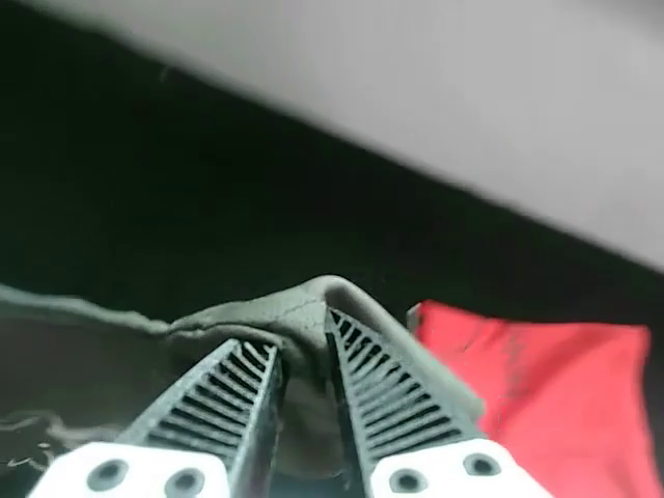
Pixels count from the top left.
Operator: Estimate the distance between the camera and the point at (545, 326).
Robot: 39.7 cm
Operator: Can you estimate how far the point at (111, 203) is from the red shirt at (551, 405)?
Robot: 40.1 cm
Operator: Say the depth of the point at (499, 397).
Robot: 34.3 cm
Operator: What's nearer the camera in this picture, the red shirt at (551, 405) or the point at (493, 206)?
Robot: the red shirt at (551, 405)
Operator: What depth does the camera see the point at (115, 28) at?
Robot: 51.6 cm
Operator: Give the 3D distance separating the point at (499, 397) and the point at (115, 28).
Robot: 53.6 cm
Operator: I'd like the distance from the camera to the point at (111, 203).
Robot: 42.1 cm
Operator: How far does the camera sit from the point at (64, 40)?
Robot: 50.1 cm
